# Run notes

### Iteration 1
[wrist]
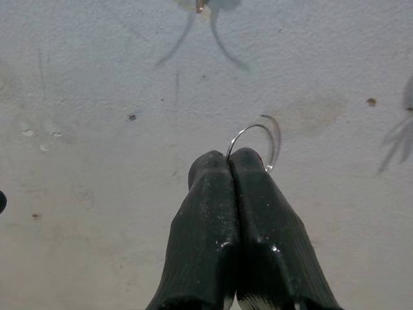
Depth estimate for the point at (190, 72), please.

253 mm

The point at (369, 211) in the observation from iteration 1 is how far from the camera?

279 mm

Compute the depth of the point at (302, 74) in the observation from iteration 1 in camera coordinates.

235 mm


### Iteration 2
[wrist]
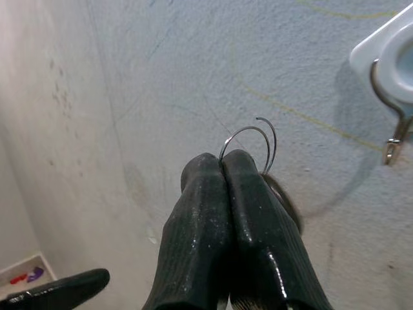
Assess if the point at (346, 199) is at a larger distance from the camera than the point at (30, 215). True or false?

False

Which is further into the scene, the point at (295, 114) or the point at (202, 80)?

The point at (202, 80)

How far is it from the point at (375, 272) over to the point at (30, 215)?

1131 mm

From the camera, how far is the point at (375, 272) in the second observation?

135 mm

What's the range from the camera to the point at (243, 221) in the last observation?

61 mm

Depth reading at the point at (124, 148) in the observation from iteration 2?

307 mm

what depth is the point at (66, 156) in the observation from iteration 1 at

330 mm

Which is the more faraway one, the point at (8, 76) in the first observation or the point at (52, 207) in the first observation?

The point at (52, 207) in the first observation

